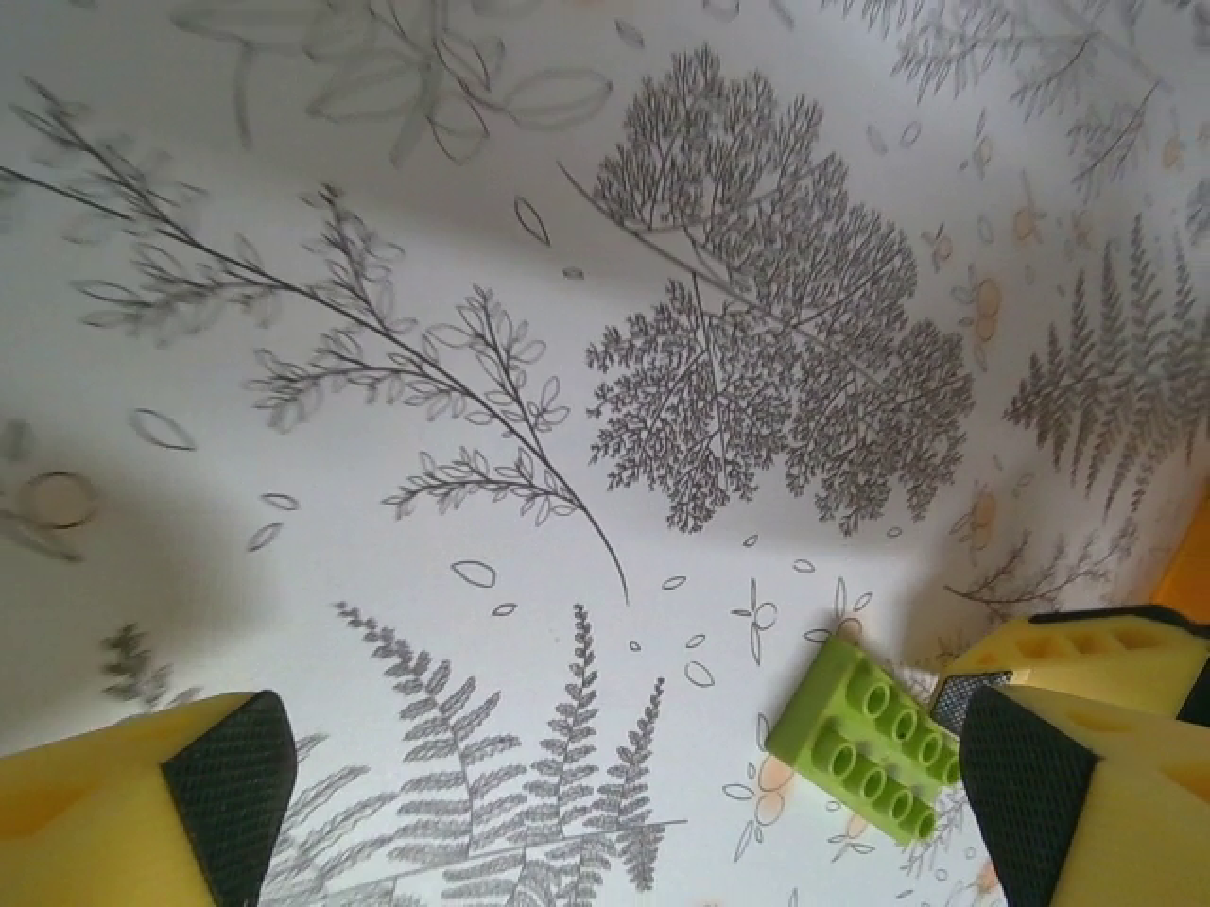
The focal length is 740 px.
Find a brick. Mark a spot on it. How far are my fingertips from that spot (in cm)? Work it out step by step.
Where the fingertips would meet: at (625, 724), depth ≈ 9.4 cm
Brick: at (868, 739), depth ≈ 17.9 cm
Forward = object depth - fingertip depth = 17.9 - 9.4 = 8.5 cm
Right of the fingertips ≈ 6.1 cm
Down from the fingertips ≈ 3.5 cm
Straight-line distance = sqrt(forward^2 + right^2 + down^2) = sqrt(8.5^2 + 6.1^2 + 3.5^2) = 11.0 cm
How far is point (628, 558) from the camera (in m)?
0.14
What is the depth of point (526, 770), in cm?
13.8
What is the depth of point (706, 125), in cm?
13.7
